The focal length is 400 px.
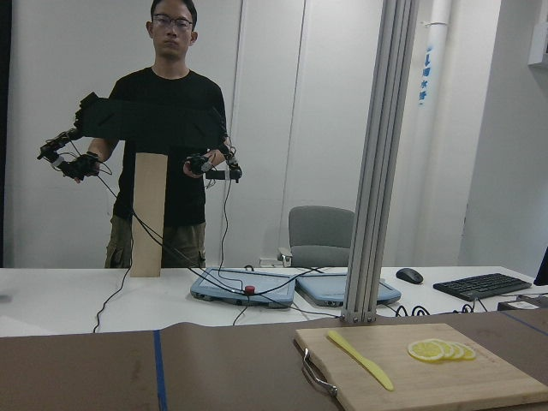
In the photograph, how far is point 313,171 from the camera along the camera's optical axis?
284.1 centimetres

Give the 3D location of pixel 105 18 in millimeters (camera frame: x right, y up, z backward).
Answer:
(-949, 1066, -2234)

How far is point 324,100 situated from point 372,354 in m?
2.34

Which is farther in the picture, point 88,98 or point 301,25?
point 301,25

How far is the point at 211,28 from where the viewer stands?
2429 millimetres

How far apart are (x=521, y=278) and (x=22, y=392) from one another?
1778 mm

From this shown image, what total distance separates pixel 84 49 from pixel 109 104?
1.34m

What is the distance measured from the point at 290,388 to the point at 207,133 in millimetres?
888

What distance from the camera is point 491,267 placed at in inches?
72.08

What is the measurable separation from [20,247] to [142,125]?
5.166 ft

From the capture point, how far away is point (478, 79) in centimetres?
245.1

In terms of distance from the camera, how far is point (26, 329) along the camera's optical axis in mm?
859

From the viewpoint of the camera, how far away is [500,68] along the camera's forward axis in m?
2.40

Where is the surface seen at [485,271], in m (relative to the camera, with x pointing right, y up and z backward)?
(0.925, -0.281, -1.741)

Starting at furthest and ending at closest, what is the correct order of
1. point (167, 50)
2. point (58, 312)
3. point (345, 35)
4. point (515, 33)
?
point (345, 35) > point (515, 33) > point (167, 50) > point (58, 312)

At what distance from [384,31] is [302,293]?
793 mm

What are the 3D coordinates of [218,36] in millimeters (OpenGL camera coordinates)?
(-343, 1056, -2452)

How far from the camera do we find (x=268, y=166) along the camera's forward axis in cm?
271.7

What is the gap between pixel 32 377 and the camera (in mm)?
532

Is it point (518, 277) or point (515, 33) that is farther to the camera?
point (515, 33)

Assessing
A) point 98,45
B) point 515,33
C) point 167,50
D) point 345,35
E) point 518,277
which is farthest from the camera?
point 345,35

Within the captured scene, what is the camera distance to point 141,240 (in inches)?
49.42
